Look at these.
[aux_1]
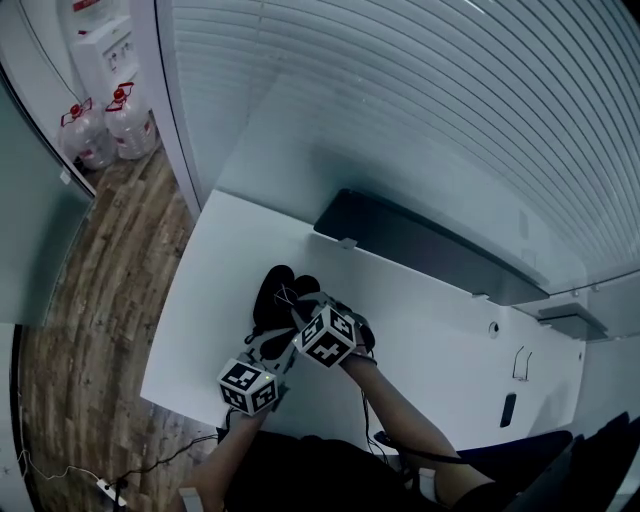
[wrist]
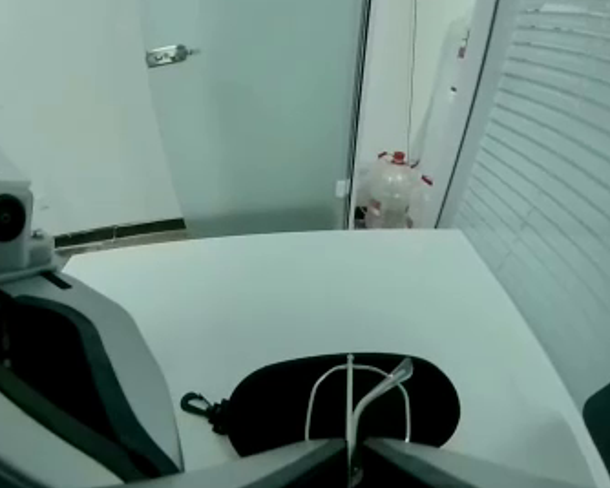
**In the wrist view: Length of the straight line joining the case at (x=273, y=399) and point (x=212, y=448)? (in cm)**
6.3

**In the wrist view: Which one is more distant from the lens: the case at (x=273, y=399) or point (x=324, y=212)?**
point (x=324, y=212)

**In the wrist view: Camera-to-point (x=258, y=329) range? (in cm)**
25.6

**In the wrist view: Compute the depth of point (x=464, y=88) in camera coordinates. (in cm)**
34.0

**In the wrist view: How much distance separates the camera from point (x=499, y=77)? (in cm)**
28.0

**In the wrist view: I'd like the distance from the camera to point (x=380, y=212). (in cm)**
154.1

